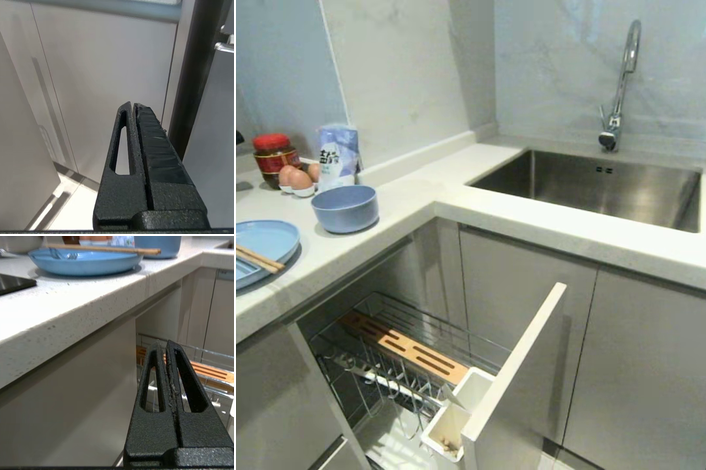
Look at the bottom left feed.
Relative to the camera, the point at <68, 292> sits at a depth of 10.9 in.
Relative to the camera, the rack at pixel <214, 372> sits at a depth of 21.5 in.
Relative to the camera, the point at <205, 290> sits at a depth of 25.1 in.
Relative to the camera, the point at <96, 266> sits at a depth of 12.7 in.
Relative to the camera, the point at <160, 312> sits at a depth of 27.1 in.
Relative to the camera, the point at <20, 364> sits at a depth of 7.8 in.
